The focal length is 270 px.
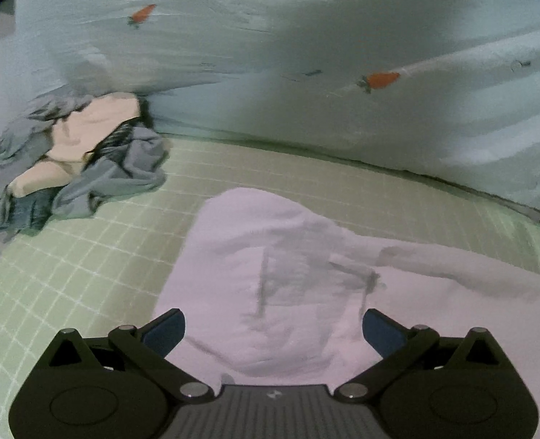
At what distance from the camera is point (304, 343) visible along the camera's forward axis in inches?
7.88

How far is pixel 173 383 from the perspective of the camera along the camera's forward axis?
58mm

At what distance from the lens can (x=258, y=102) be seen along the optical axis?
19.11 inches

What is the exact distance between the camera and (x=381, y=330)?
4.19 inches

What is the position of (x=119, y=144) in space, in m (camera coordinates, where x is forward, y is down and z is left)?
(0.444, -0.149, 0.284)

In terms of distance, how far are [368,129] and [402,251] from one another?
0.249 m

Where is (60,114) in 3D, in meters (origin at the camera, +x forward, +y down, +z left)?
(0.393, -0.224, 0.419)

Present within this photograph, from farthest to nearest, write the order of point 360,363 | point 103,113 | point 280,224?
point 103,113 > point 280,224 > point 360,363

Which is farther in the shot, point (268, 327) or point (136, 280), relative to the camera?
point (136, 280)

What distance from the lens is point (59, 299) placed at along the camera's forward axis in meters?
0.261

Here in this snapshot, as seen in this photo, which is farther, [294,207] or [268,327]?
[294,207]

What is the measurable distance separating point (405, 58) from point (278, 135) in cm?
28.5

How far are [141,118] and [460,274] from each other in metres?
0.651

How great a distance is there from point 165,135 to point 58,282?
1.387 ft

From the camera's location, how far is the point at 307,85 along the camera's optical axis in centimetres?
43.3

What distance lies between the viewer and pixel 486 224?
16.10 inches

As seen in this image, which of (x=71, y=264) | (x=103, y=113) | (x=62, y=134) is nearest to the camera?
(x=71, y=264)

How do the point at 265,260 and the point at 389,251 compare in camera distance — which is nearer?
the point at 265,260

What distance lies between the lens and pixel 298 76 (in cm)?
42.5

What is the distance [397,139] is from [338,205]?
0.611 feet

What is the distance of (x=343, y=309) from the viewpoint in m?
0.243

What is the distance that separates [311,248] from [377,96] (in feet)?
1.042

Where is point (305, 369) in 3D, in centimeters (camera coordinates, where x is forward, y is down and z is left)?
(19.2, 12.0, -2.9)
